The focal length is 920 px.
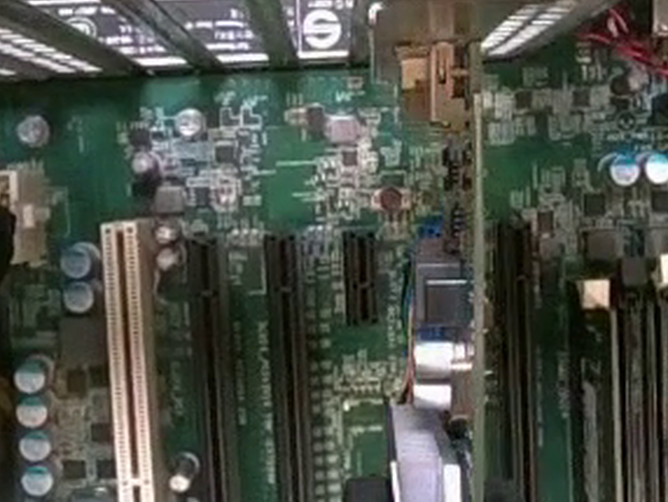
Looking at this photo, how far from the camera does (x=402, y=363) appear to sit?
0.250m

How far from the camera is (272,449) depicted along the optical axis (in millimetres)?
251

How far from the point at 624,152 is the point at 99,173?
0.141 metres

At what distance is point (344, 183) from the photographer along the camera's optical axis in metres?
0.247

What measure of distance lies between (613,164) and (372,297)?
0.236 feet

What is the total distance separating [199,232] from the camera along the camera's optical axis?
24.8cm

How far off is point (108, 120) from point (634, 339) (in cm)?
15.3

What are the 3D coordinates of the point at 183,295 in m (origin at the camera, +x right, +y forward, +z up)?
(-0.040, 0.248, -0.012)

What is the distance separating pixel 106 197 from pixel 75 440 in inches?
2.59

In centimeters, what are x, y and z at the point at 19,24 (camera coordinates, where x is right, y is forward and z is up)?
(-5.5, 16.2, 4.0)

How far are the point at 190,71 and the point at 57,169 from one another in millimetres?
44

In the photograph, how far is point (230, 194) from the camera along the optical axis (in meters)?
0.247

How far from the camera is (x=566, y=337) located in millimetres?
250

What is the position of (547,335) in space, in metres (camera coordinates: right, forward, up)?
(0.058, 0.250, -0.023)

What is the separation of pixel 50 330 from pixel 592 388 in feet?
0.481

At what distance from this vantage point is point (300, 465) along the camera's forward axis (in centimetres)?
25.0

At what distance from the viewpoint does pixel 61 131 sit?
0.808ft

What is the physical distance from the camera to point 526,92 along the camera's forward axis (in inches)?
9.65
